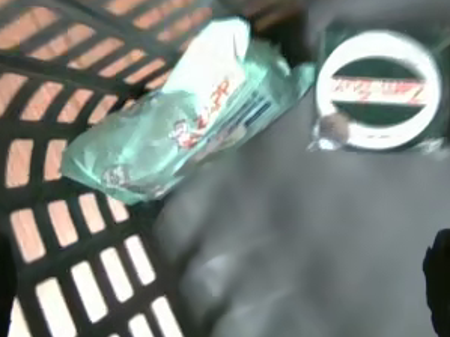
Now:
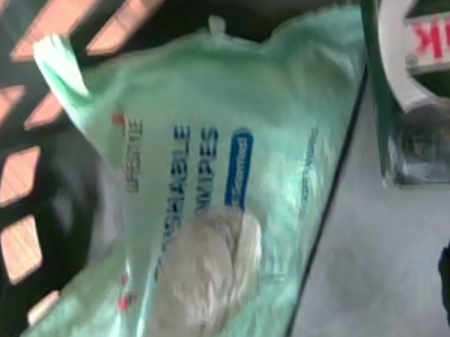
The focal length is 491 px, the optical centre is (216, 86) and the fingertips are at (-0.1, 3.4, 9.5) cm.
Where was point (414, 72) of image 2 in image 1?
[330, 100]
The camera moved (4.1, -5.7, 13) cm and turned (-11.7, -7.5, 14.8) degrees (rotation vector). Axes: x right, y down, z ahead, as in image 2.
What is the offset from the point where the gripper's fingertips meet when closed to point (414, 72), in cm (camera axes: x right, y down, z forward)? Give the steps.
Same point in image 1: (330, 100)
Lens distortion: small
Without the rotation = (330, 100) rotated by (11.7, 7.5, -14.8) degrees = (389, -42)
Disparity in y = -42 - 72 = -114 px
Pixels from centre = -42 - 86 = -128 px
Depth = (focal length * move down - pixels from centre * move ahead) / disparity = (491 * (-5.7) - (-128) * 13) / (-114) = (-2798.7 - (-1664)) / (-114) = -1134.7 / (-114) = 10.0 cm
Right of the camera = (x - centre x) * depth / focal length = (414 - 216) * 10.0 / 491 = 4.0 cm
Down from the camera = (y - centre y) * depth / focal length = (72 - 86) * 10.0 / 491 = -0.3 cm
Offset = (right, down, depth) - fingertips = (4.0, -0.3, 10.0) - (-0.1, 3.4, 9.5) = (4.1, -3.7, 0.5) cm
Is that point where the fingertips would close? no
